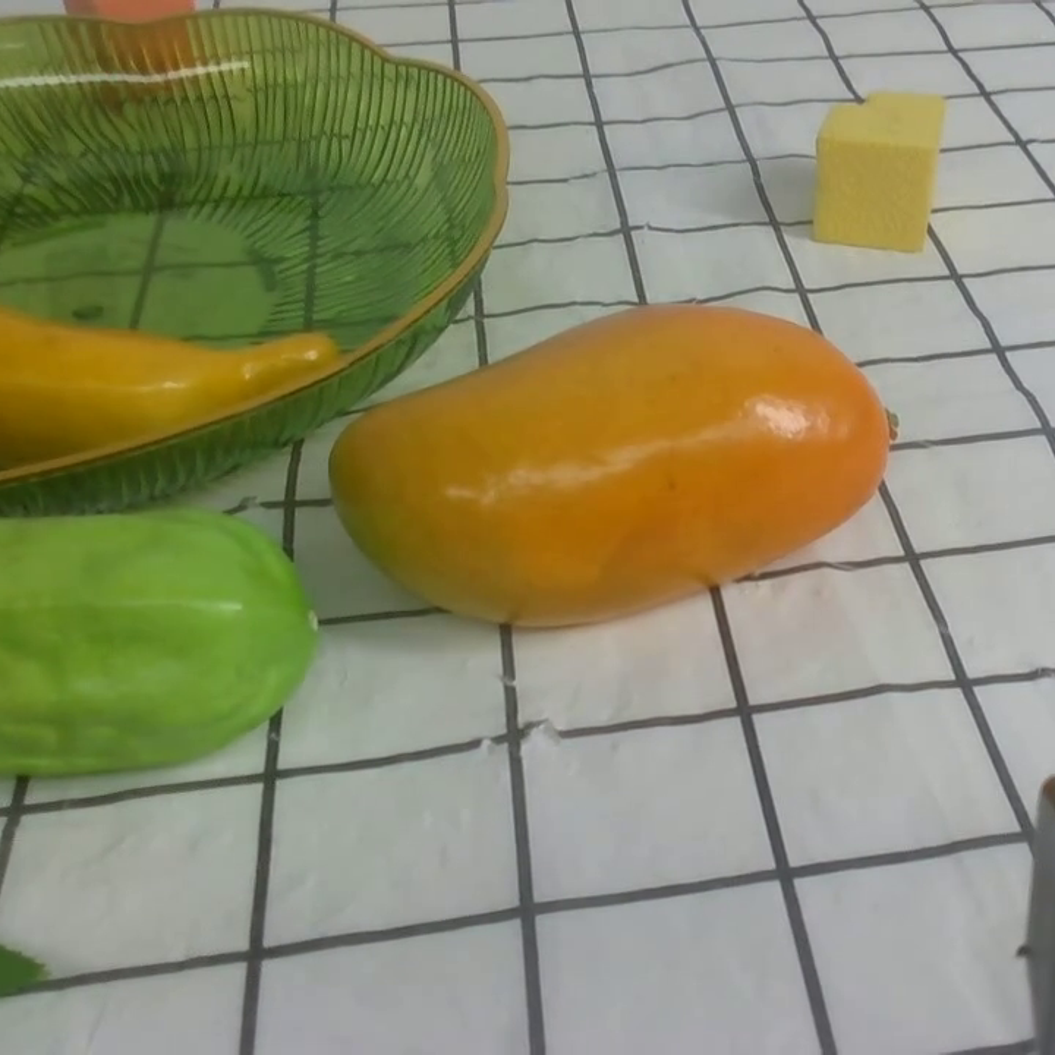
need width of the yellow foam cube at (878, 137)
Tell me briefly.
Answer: 36mm, roughly.
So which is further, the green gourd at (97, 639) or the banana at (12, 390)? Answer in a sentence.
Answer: The banana is the farther one.
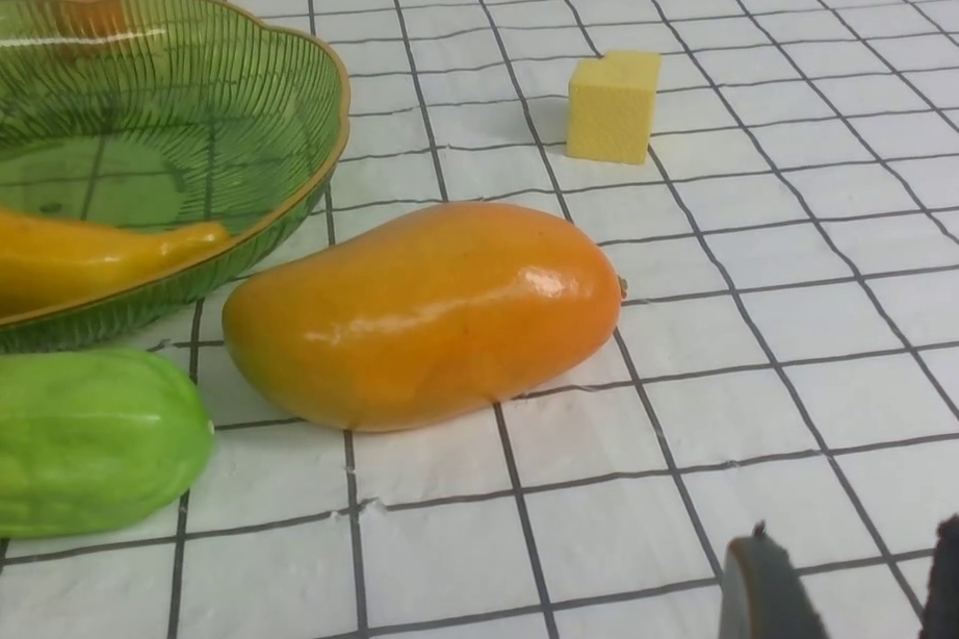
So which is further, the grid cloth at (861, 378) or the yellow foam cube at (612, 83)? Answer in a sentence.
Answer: The yellow foam cube is the farther one.
